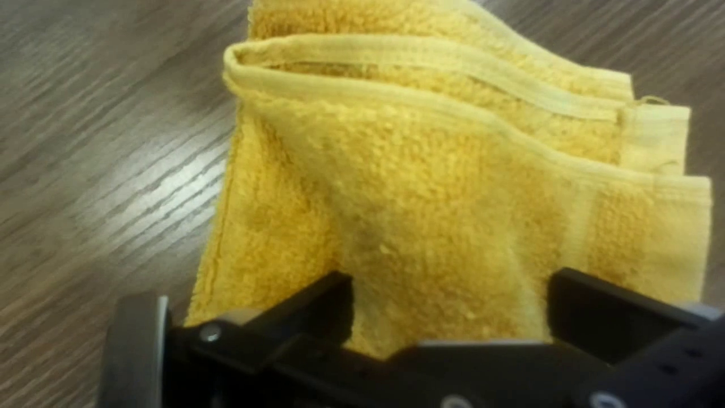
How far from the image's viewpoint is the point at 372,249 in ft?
0.423

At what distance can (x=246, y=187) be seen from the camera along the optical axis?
0.129 meters

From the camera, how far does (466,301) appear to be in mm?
129

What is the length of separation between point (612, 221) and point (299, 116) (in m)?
0.108

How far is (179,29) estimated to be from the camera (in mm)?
143

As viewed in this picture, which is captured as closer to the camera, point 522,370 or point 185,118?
point 522,370

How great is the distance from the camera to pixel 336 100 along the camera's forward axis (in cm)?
12.2

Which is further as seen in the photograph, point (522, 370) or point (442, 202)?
point (442, 202)

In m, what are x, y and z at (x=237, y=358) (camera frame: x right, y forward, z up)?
(-0.025, 0.084, -0.031)

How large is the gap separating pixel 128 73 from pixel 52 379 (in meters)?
0.104

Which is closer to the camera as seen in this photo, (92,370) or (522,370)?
(522,370)

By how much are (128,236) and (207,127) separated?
45 mm

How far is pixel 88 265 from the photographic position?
0.452 ft

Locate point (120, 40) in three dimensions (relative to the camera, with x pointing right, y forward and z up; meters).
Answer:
(-0.083, 0.142, 0.056)

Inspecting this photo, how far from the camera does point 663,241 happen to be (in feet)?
0.447

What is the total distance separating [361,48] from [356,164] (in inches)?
1.40

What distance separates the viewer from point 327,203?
13.1cm

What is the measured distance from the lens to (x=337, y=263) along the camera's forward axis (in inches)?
5.30

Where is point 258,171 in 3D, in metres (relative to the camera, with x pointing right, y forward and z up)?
(-0.032, 0.129, 0.010)

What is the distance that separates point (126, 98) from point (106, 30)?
2.5 centimetres

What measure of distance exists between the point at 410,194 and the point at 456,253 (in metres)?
0.023
